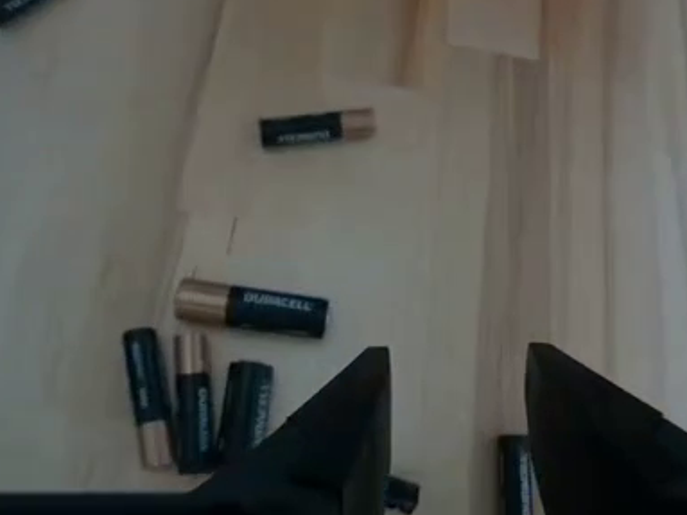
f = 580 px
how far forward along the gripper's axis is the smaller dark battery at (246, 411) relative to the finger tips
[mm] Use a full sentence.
Moving straight along its axis, the tool tip reaches the level of the smaller dark battery at (246, 411) after 55 mm.
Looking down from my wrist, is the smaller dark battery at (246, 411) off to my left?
Yep
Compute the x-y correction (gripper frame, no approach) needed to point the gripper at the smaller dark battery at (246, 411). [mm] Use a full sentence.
Aligning the claw with the smaller dark battery at (246, 411) in gripper coordinates takes 54 mm left and 47 mm down.
